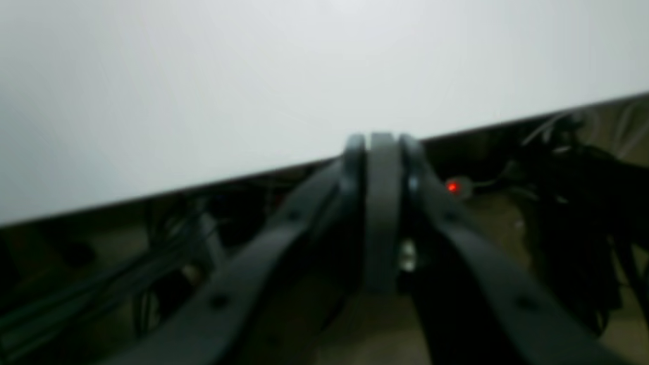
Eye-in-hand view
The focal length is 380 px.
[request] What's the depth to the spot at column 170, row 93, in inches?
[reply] I'd say 6.6 inches.
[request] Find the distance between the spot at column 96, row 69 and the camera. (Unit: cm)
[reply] Maybe 17.7 centimeters.
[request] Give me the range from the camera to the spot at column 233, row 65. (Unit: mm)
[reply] Maybe 157 millimeters.
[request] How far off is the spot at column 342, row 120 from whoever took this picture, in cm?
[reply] About 14.5 centimeters from the camera.
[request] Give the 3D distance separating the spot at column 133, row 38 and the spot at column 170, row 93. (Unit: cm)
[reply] Best guess: 2.7 centimeters.
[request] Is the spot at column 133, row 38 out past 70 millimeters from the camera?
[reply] yes
